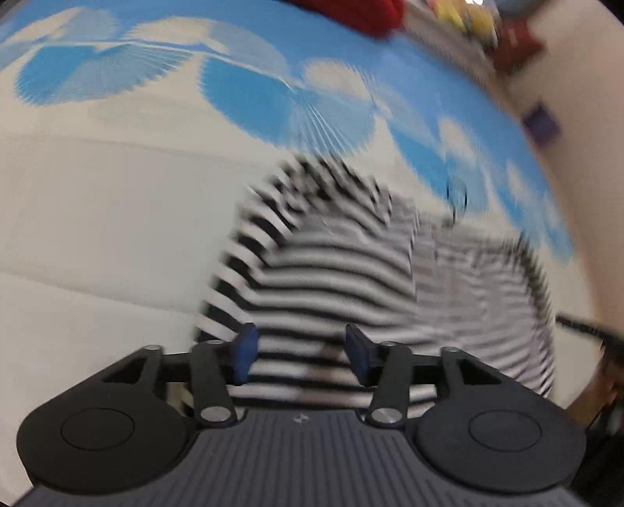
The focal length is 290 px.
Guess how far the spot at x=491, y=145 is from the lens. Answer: Approx. 25 in.
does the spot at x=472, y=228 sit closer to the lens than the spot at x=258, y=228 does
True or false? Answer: False.
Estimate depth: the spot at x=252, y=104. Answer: Approx. 12 in.
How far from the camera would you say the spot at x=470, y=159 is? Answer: Approx. 20 in.
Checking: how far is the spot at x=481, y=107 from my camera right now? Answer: Approx. 31 in.
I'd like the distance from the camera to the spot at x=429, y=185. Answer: Approx. 15 in.
